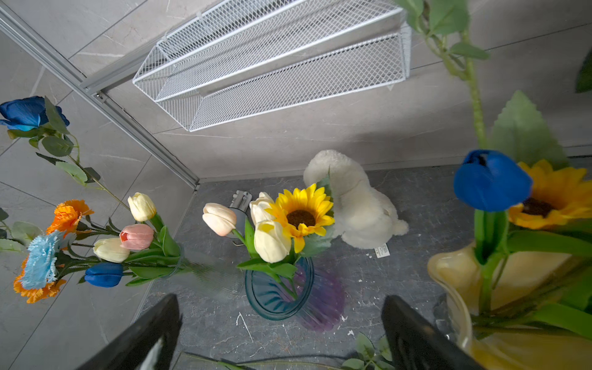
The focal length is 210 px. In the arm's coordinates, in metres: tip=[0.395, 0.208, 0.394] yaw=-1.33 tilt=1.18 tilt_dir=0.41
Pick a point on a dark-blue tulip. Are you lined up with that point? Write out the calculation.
Dark-blue tulip: at (492, 184)
Where the gripper would land, going straight down: (366, 351)
Error right in the image: about 0.123 m
Error up in the image: about 0.066 m
Image right, in the arm's axes = (cos(yaw), sin(yaw)) = (cos(-1.33), sin(-1.33)) = (0.238, -0.971)
Image up, in the arm's axes = (-sin(yaw), cos(yaw)) = (0.971, 0.238)
Move = error right * image right + error up * image up = 0.123 * (0.238, -0.971) + 0.066 * (0.971, 0.238) = (0.093, -0.104) m
Goal = tip + move = (0.395, 0.208) + (0.093, -0.104) = (0.488, 0.104) m
Length of the move = sqrt(0.093^2 + (-0.104)^2) = 0.140 m
Lined up (within 0.02 m)? 0.140 >= 0.02, so no
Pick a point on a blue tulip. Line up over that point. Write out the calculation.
Blue tulip: at (103, 275)
Where the gripper would land, going straight down: (366, 351)
Error right in the image: about -0.308 m
Error up in the image: about 0.067 m
Image right, in the arm's axes = (cos(yaw), sin(yaw)) = (cos(-1.33), sin(-1.33)) = (0.238, -0.971)
Image up, in the arm's axes = (-sin(yaw), cos(yaw)) = (0.971, 0.238)
Move = error right * image right + error up * image up = -0.308 * (0.238, -0.971) + 0.067 * (0.971, 0.238) = (-0.008, 0.315) m
Goal = tip + move = (0.395, 0.208) + (-0.008, 0.315) = (0.387, 0.523) m
Length of the move = sqrt((-0.008)^2 + 0.315^2) = 0.315 m
Lined up before the move (within 0.02 m)? 0.315 >= 0.02, so no
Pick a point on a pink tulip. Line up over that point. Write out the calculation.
Pink tulip: at (136, 235)
Where the gripper would land, going straight down: (366, 351)
Error right in the image: about -0.256 m
Error up in the image: about 0.110 m
Image right, in the arm's axes = (cos(yaw), sin(yaw)) = (cos(-1.33), sin(-1.33)) = (0.238, -0.971)
Image up, in the arm's axes = (-sin(yaw), cos(yaw)) = (0.971, 0.238)
Move = error right * image right + error up * image up = -0.256 * (0.238, -0.971) + 0.110 * (0.971, 0.238) = (0.046, 0.275) m
Goal = tip + move = (0.395, 0.208) + (0.046, 0.275) = (0.441, 0.483) m
Length of the move = sqrt(0.046^2 + 0.275^2) = 0.279 m
Lined up before the move (within 0.02 m)? 0.279 >= 0.02, so no
